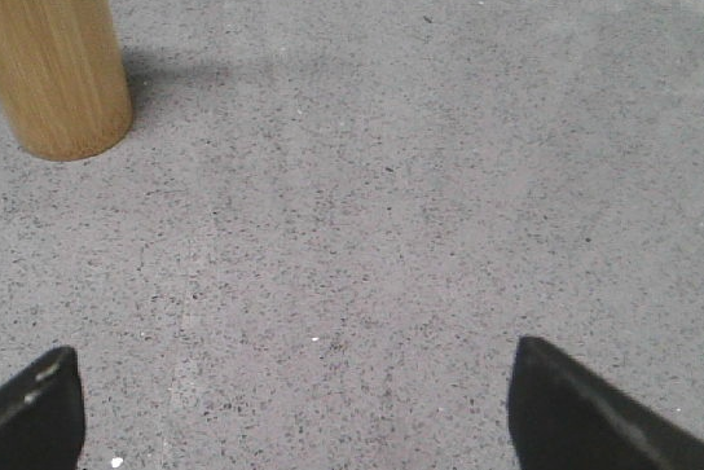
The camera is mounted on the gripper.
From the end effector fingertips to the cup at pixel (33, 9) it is 287 millimeters.
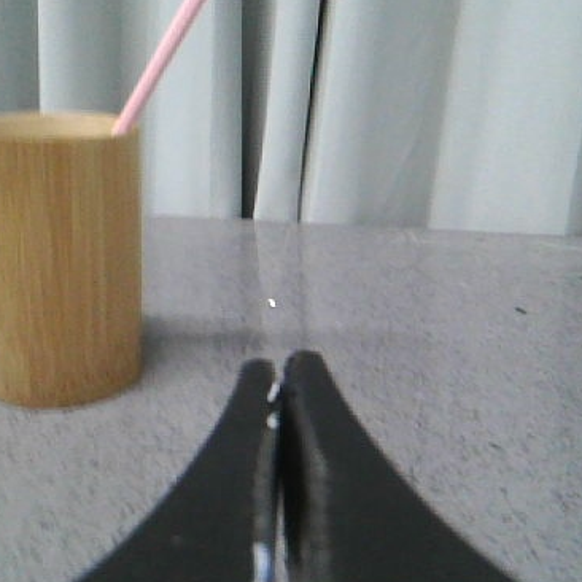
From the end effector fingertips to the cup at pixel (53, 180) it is 252 millimeters.
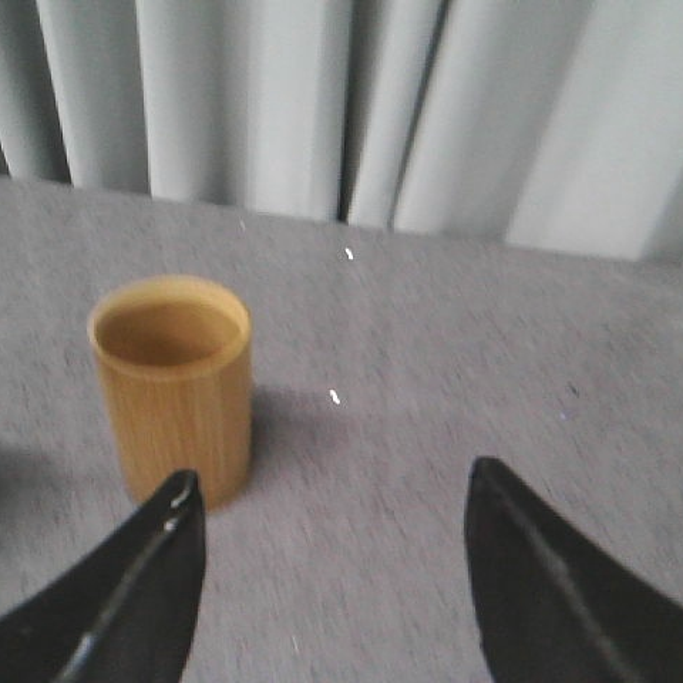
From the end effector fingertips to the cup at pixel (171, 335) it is 304 millimeters.
